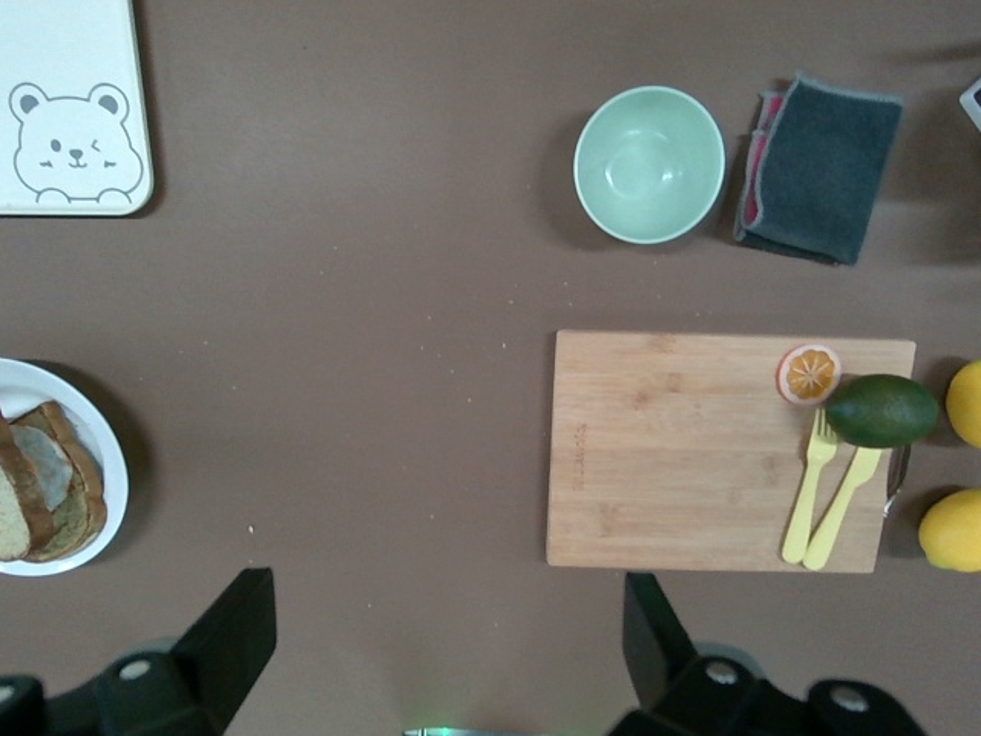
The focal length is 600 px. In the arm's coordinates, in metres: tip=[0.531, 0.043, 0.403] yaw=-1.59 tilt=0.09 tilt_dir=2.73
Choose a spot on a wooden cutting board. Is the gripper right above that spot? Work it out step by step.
Wooden cutting board: pixel (679, 443)
Where the gripper would land: (492, 350)
Gap right in the image ≈ 0.178 m
Gap up in the image ≈ -0.089 m
Image right, in the arm's axes = (cos(yaw), sin(yaw)) = (cos(-1.59), sin(-1.59)) = (-0.019, -1.000)
Image up, in the arm's axes = (-sin(yaw), cos(yaw)) = (1.000, -0.019)
Move = gap right · image right + gap up · image up = 0.178 · (-0.019, -1.000) + (-0.089) · (1.000, -0.019) = (-0.092, -0.176) m
Target = tip + move = (0.531, 0.043) + (-0.092, -0.176) = (0.439, -0.133) m
Length of the move = √((-0.092)² + (-0.176)²) = 0.199 m
Lined up (within 0.02 m)? 0.199 ≥ 0.02, so no
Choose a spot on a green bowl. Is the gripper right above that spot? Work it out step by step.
Green bowl: pixel (649, 167)
Where the gripper would land: (492, 350)
Gap right in the image ≈ 0.136 m
Gap up in the image ≈ 0.162 m
Image right, in the arm's axes = (cos(yaw), sin(yaw)) = (cos(-1.59), sin(-1.59)) = (-0.019, -1.000)
Image up, in the arm's axes = (-sin(yaw), cos(yaw)) = (1.000, -0.019)
Move = gap right · image right + gap up · image up = 0.136 · (-0.019, -1.000) + 0.162 · (1.000, -0.019) = (0.159, -0.139) m
Target = tip + move = (0.531, 0.043) + (0.159, -0.139) = (0.690, -0.096) m
Length of the move = √(0.159² + (-0.139)²) = 0.211 m
Lined up (within 0.02 m)? 0.211 ≥ 0.02, so no
